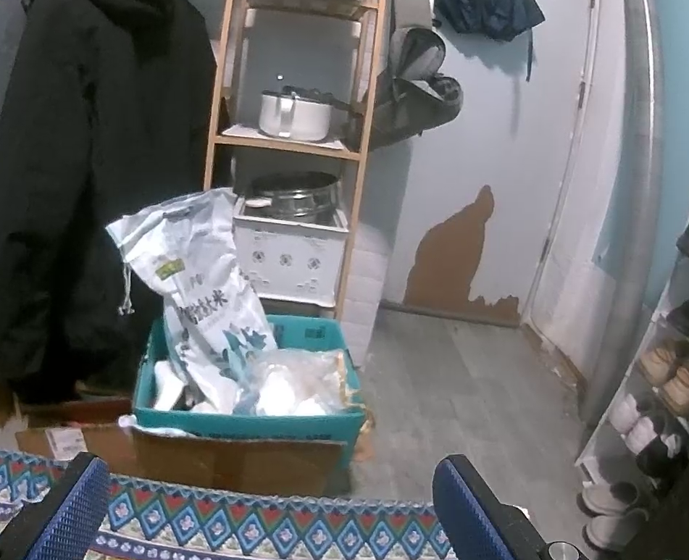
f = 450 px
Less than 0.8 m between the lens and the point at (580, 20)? no
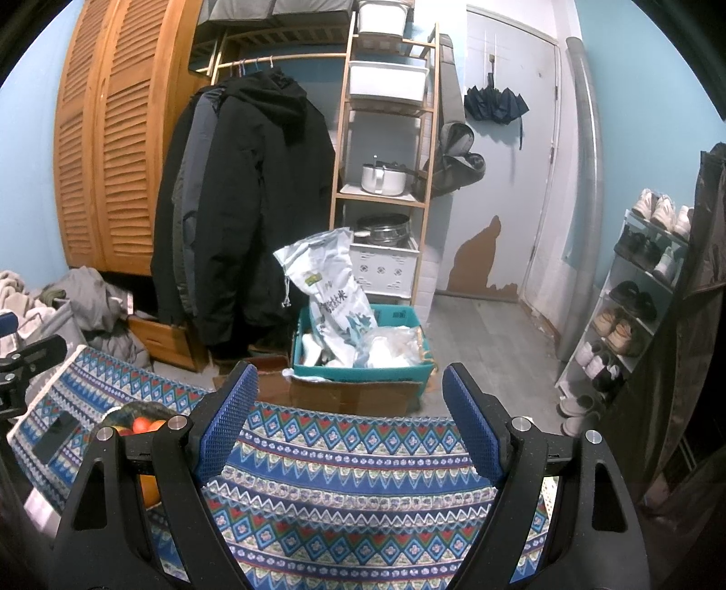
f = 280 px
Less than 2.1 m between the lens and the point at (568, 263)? yes
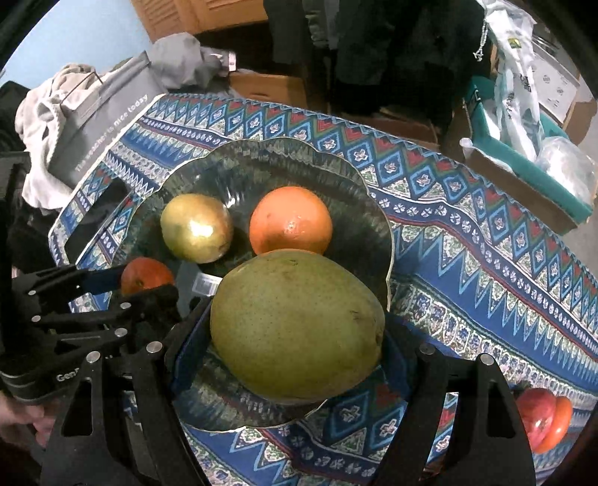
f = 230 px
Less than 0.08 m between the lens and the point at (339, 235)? no
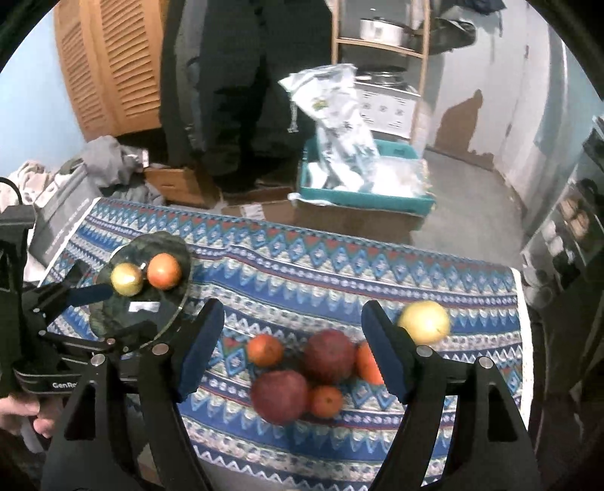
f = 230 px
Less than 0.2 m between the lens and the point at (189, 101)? no
